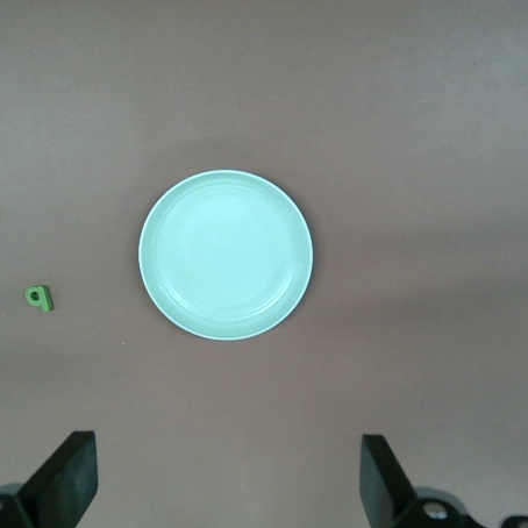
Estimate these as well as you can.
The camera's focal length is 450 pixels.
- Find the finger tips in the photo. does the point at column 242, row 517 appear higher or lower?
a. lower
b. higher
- a. lower
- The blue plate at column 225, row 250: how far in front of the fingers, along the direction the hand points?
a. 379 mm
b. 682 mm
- a. 379 mm
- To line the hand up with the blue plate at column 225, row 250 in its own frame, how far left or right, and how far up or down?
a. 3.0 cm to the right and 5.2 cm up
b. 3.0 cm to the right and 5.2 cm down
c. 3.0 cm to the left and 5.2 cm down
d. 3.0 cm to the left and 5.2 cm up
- d. 3.0 cm to the left and 5.2 cm up
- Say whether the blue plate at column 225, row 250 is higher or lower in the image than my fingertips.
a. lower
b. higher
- b. higher
